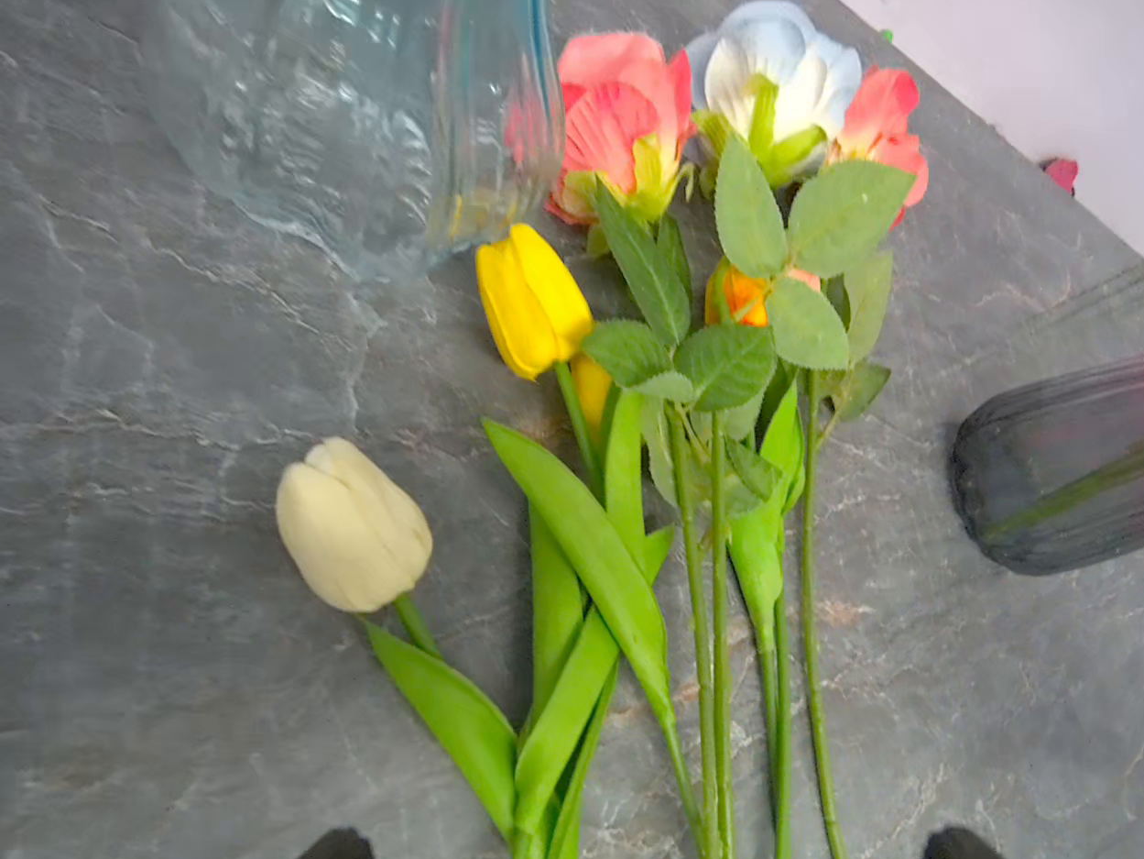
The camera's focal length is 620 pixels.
Operator: Any idea how wide the yellow tulip at (535, 307) is?
Robot: Approximately 3.1 centimetres.
Operator: How far does the cream tulip at (352, 525) lie from the point of view of this shot?
Robot: Approximately 16.1 centimetres.
Operator: For this image, determine the depth of the yellow tulip at (535, 307).
Robot: Approximately 19.8 centimetres.
